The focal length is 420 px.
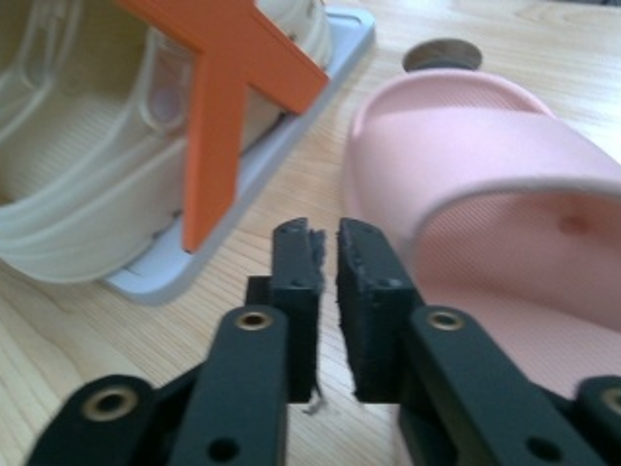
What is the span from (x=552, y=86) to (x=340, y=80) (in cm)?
12.5

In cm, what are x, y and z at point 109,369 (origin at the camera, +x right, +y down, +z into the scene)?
(-9.2, 6.3, 18.9)

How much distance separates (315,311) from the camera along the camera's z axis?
77mm

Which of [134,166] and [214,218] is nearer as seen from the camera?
[134,166]

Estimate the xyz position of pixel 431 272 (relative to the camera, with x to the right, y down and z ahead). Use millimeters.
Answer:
(51, 17, 183)

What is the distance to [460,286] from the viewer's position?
18.0cm

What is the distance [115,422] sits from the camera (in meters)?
0.053

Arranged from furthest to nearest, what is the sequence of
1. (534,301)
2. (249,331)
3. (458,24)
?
(458,24) > (534,301) > (249,331)

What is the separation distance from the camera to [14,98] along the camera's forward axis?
0.236 metres

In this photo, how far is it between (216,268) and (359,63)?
0.592 ft

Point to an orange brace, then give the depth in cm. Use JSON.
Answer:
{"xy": [214, 127], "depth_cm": 18.7}

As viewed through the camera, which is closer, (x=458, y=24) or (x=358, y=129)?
(x=358, y=129)

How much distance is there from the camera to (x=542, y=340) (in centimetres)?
16.1

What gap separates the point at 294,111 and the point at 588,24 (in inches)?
7.89

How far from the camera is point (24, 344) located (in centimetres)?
20.5

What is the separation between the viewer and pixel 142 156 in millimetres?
191

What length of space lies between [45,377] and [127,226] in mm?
82

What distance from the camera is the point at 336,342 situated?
0.180 metres
